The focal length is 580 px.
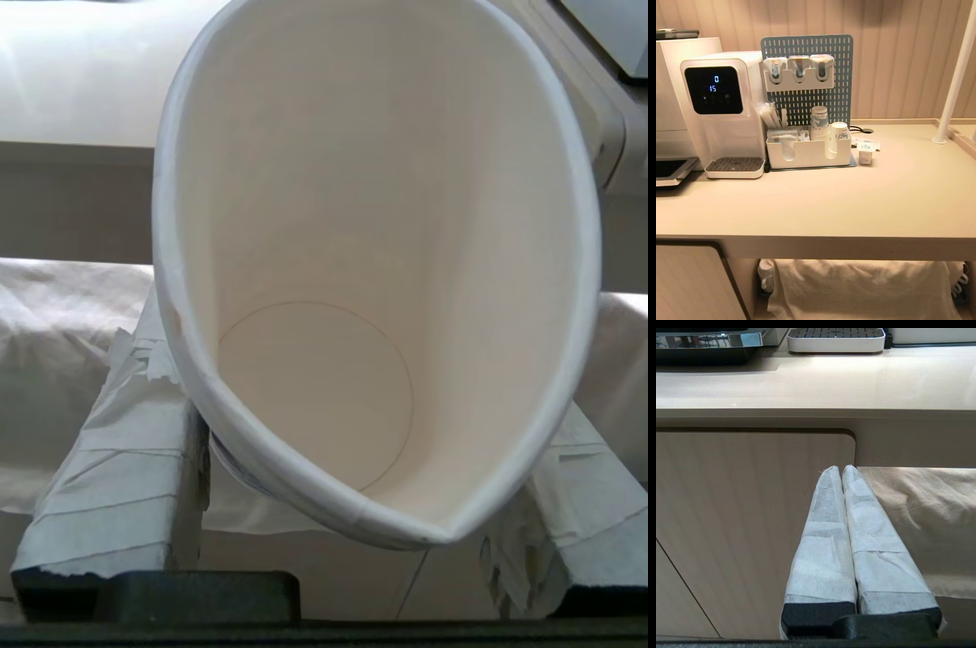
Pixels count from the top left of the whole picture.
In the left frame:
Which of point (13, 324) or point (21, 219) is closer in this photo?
point (21, 219)

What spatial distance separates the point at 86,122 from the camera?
1.236 ft

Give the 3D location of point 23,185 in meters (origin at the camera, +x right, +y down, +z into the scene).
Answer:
(-0.205, -0.094, 0.380)

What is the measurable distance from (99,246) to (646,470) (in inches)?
28.05

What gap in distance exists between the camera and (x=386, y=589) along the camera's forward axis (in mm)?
892

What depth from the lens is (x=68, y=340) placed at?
67.7cm

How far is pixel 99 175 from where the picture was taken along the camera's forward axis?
0.374 metres

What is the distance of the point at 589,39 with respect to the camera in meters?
0.519

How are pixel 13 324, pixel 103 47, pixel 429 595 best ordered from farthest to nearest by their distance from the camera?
pixel 429 595
pixel 13 324
pixel 103 47

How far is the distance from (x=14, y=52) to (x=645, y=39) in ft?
1.590

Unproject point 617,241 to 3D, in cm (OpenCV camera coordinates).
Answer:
(20.3, -5.7, 42.3)

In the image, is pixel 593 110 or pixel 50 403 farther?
pixel 50 403

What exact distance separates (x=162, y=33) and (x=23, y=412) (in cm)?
48.5

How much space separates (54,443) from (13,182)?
445mm

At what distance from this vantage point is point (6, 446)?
2.371 feet

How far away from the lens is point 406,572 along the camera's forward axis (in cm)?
84.2

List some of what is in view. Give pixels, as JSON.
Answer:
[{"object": "small white paper cup", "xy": [381, 269]}]

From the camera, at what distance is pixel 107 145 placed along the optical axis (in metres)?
0.359
